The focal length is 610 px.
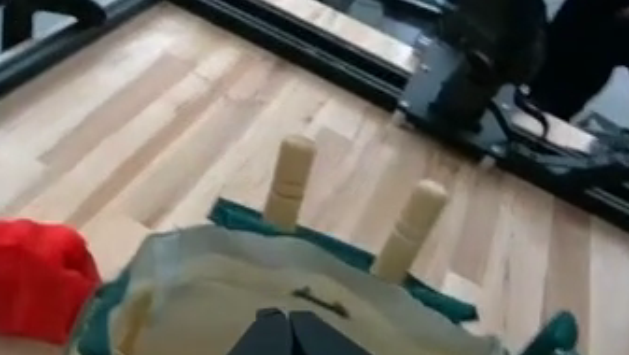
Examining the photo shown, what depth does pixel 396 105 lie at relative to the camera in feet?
2.413

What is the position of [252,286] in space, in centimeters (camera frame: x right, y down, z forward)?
(-3.2, 5.6, 30.8)

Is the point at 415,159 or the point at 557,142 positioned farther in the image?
the point at 557,142

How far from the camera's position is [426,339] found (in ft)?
0.989

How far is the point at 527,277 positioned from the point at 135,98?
41.2cm

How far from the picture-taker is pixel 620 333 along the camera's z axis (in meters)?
0.579

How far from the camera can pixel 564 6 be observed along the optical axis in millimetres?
2347

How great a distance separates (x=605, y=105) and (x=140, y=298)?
277.9cm

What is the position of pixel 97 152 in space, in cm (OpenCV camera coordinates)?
(-18.9, -2.3, 51.4)

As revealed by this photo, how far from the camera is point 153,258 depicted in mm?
265

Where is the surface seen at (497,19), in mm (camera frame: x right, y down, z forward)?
(167, -145, 611)

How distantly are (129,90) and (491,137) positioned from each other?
0.407 metres

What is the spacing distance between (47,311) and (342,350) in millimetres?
297

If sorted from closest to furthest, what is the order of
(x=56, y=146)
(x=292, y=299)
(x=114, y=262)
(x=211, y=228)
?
(x=211, y=228)
(x=292, y=299)
(x=114, y=262)
(x=56, y=146)

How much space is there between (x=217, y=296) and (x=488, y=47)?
434 mm

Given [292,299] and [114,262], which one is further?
[114,262]

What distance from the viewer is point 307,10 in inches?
34.84

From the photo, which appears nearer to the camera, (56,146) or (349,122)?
(56,146)

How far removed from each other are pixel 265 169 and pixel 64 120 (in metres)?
0.190

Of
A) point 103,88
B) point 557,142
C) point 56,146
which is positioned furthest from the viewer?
point 557,142

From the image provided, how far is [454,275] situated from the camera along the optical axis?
0.555m

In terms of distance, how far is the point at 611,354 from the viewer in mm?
554

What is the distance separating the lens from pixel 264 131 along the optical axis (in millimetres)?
621
